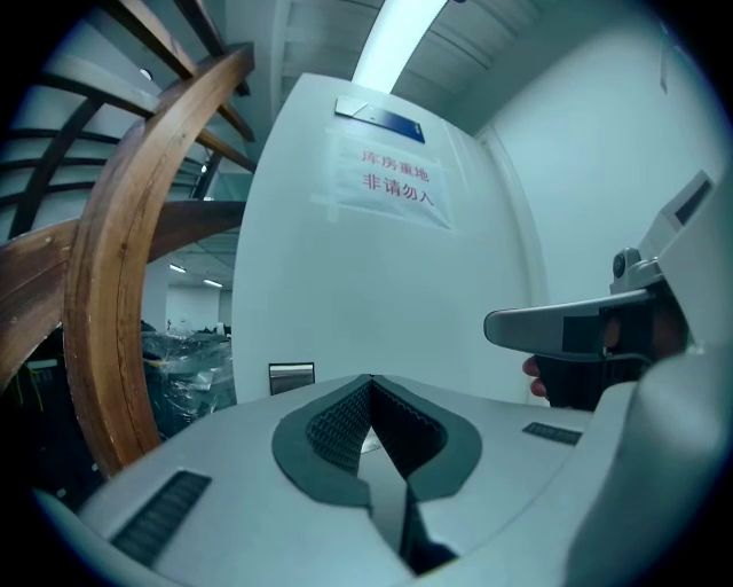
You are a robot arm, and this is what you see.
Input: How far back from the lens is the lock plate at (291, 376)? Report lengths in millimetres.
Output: Approx. 229 millimeters
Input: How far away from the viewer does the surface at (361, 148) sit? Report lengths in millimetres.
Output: Approx. 334 millimeters
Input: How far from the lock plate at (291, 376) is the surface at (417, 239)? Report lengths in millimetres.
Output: Approx. 343 millimeters
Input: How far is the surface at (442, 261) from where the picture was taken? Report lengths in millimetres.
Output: Approx. 366 millimeters
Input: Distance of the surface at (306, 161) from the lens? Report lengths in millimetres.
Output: Approx. 285 millimeters
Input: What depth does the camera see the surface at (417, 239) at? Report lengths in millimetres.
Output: Approx. 348 millimeters
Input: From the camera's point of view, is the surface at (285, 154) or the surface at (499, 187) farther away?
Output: The surface at (499, 187)
